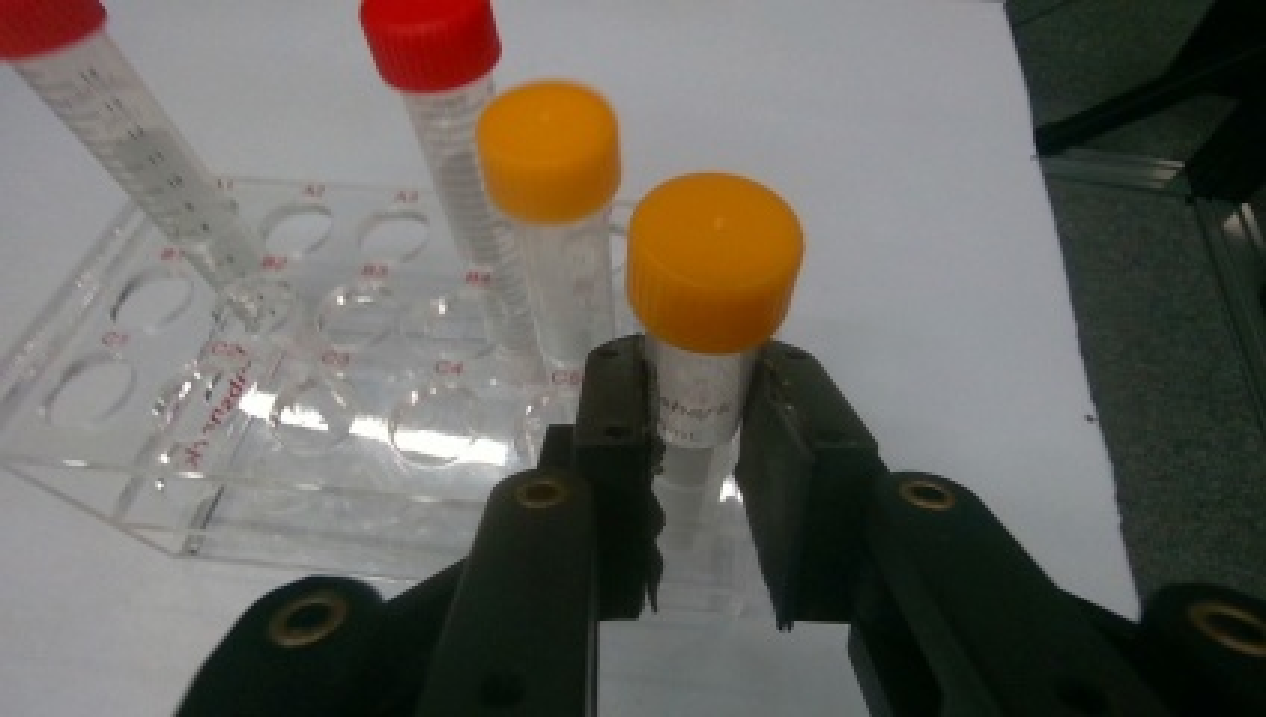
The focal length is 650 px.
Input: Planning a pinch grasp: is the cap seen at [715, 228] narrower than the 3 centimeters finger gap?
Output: Yes.
